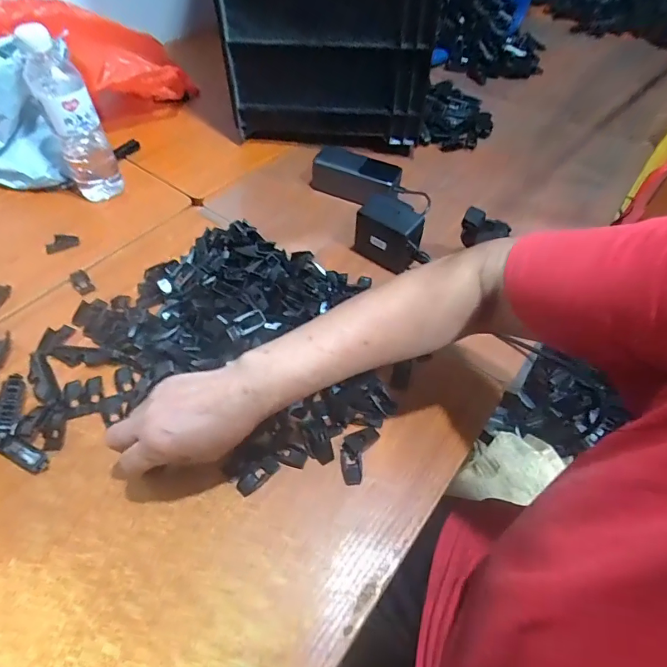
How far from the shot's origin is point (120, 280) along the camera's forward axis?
567mm

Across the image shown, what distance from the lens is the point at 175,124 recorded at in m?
0.79

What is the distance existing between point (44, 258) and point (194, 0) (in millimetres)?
867

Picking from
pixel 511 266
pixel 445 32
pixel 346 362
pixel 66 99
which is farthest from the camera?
pixel 445 32

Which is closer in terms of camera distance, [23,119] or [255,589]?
[255,589]

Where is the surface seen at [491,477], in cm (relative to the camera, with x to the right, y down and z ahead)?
(24.4, 22.2, 69.1)

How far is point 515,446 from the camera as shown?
0.70 m

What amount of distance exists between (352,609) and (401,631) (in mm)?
179

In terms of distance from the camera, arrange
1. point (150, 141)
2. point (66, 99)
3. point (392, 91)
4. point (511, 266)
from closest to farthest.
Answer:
point (511, 266), point (66, 99), point (150, 141), point (392, 91)

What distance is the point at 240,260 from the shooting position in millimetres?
537

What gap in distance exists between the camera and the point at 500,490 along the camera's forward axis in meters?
0.67

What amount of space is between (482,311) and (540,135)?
33.99 inches

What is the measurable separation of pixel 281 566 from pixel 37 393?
0.30m

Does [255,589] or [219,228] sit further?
[219,228]

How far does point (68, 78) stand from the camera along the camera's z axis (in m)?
0.56

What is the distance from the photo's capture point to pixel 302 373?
363 mm

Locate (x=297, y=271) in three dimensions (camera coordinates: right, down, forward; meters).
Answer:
(-0.044, -0.076, 0.547)

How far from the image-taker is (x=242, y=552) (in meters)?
0.38

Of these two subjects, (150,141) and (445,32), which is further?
(445,32)

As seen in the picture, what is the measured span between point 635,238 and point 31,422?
52.2 cm

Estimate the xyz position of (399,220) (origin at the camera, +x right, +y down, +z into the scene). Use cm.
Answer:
(8.1, -13.9, 54.7)

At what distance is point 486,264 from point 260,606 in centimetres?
32.9

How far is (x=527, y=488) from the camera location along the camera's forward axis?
2.148ft
